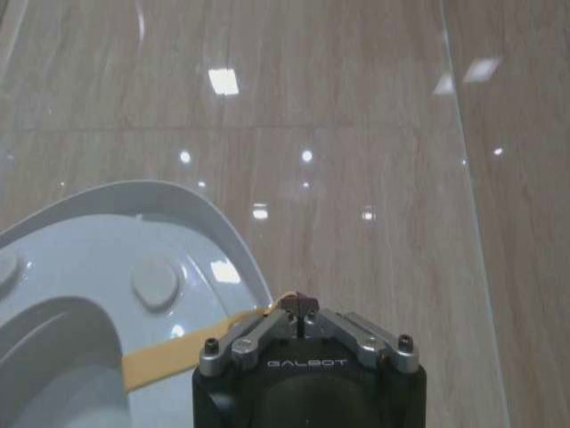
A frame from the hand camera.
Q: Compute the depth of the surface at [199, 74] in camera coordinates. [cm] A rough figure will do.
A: Roughly 63 cm
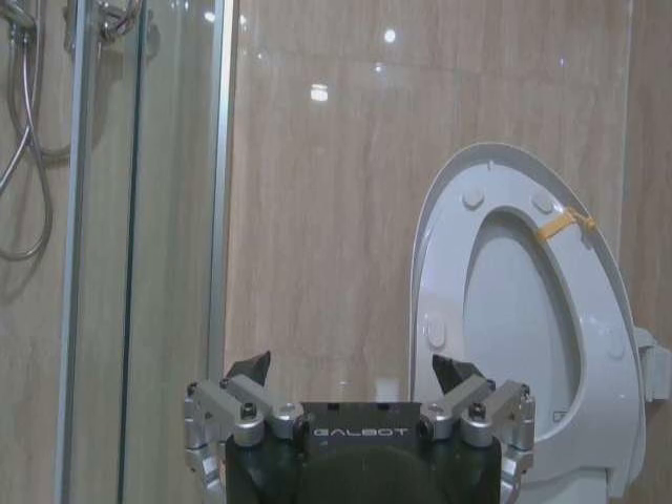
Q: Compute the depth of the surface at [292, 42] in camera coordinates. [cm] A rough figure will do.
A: Roughly 87 cm
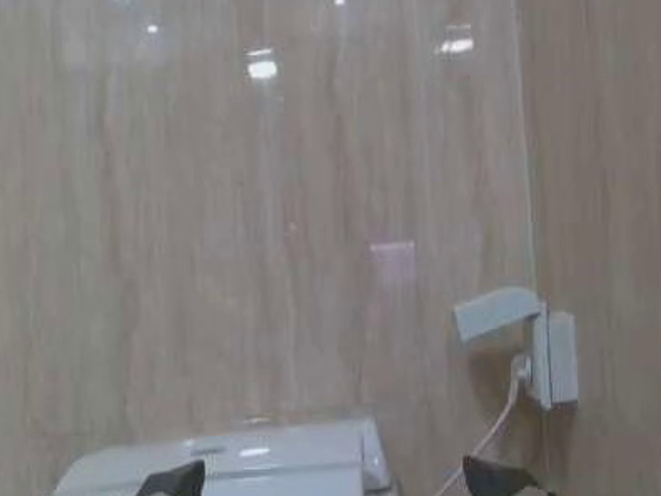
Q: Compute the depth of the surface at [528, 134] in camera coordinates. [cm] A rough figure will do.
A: Roughly 89 cm
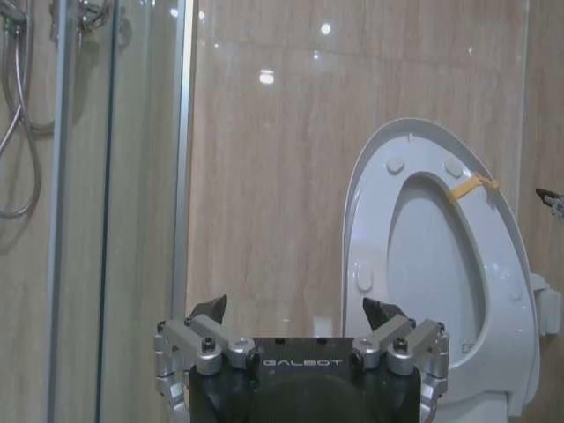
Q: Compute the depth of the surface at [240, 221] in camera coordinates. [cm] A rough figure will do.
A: Roughly 85 cm
